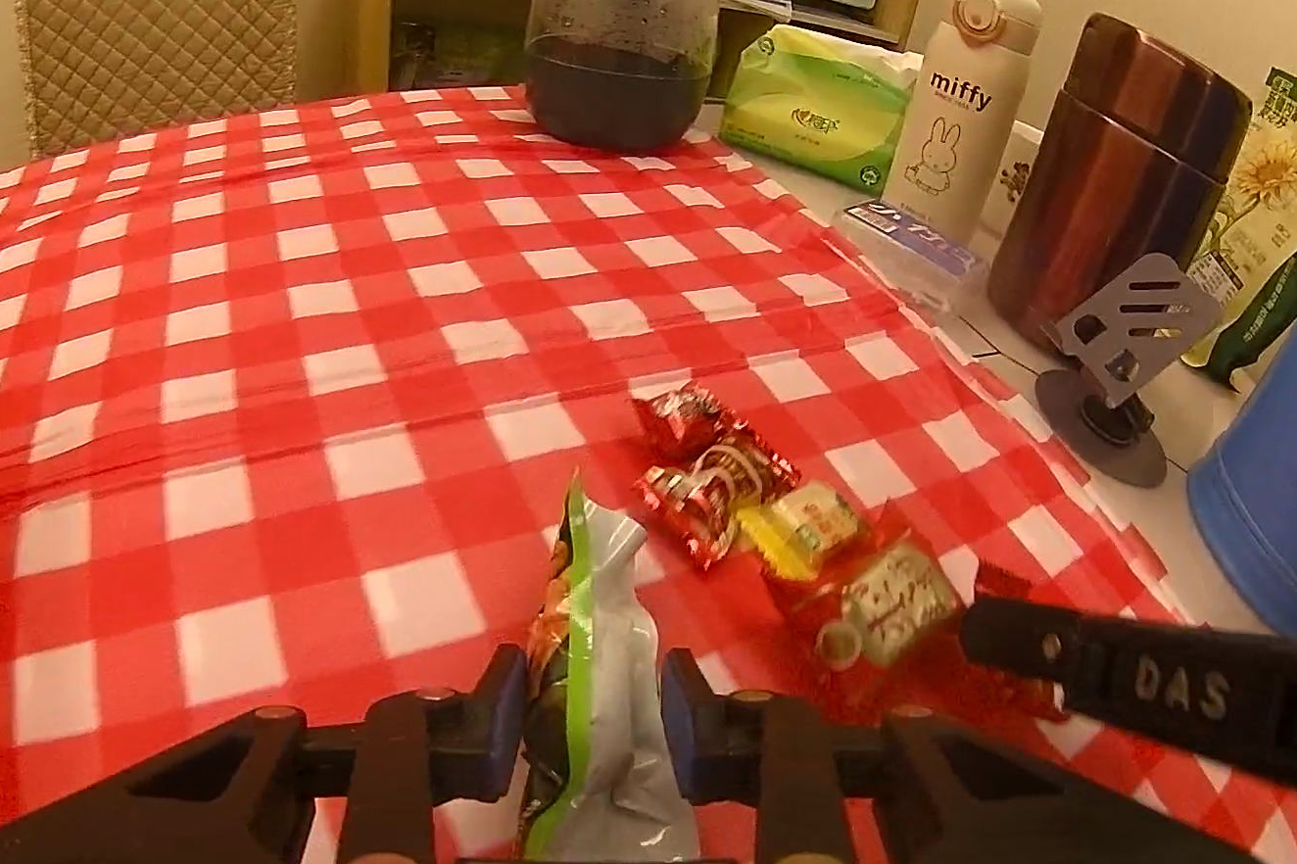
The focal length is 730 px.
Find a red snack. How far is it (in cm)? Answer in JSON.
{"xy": [684, 420], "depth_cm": 23.7}
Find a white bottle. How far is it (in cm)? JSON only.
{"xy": [972, 79], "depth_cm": 34.3}
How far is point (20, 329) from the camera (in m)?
0.254
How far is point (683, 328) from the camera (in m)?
0.305
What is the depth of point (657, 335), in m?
0.297
